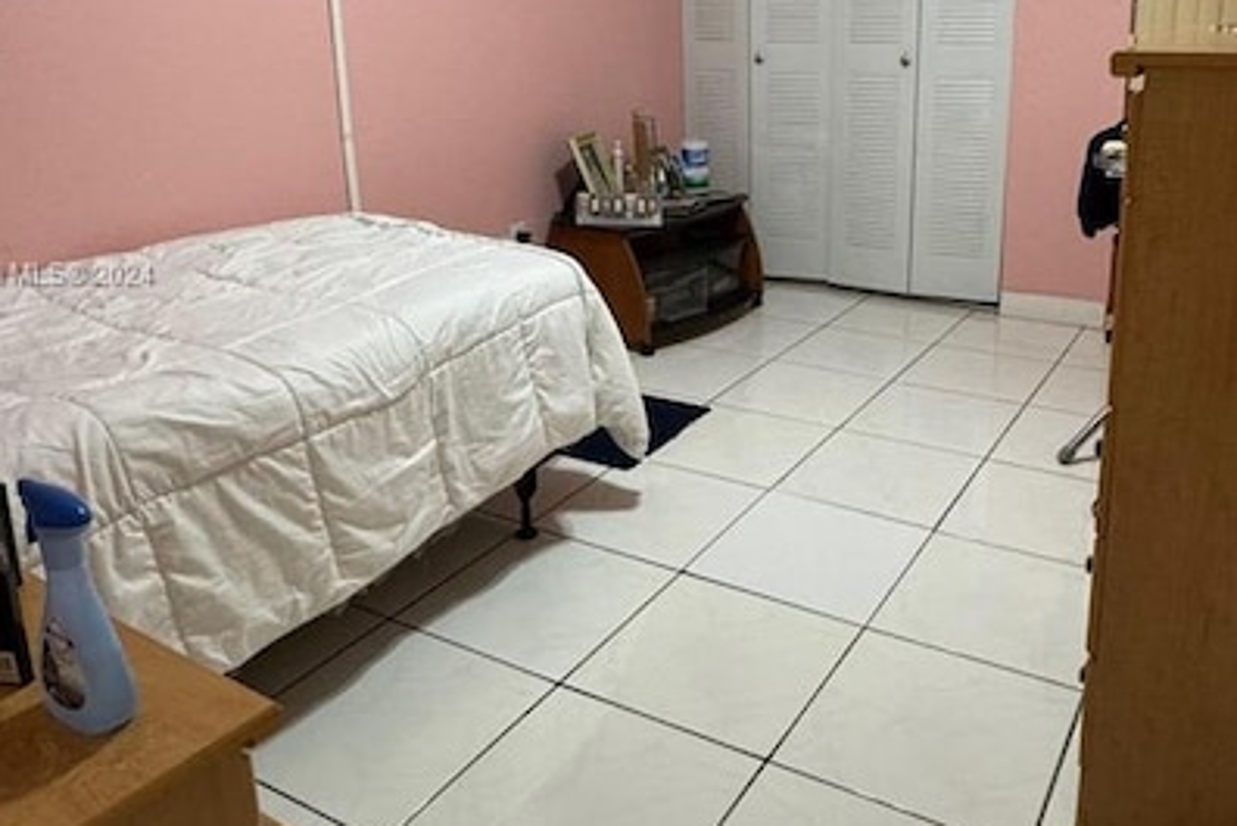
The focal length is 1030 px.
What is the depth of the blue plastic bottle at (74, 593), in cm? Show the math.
Edges: (36, 478), (101, 738)
True span: about 24.7 cm
Span in pixels = sqrt((101 - 36)^2 + (738 - 478)^2) = 268 px
Distance = focal length * true span / span in pixels = 1030 * 24.7 / 268 = 94.9 cm
